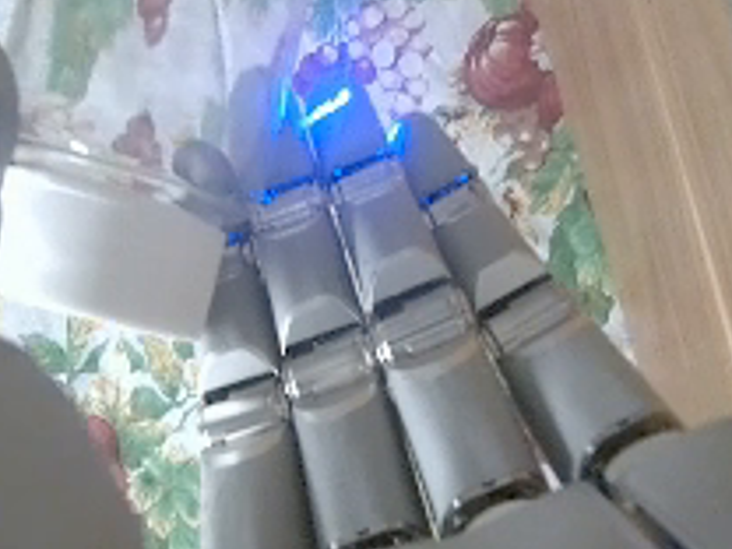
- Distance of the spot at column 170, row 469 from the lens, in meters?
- 0.547 m
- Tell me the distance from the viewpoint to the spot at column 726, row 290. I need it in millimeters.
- 405 mm
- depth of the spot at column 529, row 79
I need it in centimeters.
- 58.4 cm
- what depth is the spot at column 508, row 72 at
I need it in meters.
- 0.583 m
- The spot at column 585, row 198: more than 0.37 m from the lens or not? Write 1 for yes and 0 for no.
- 1
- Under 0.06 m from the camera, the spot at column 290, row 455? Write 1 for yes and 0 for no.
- 0
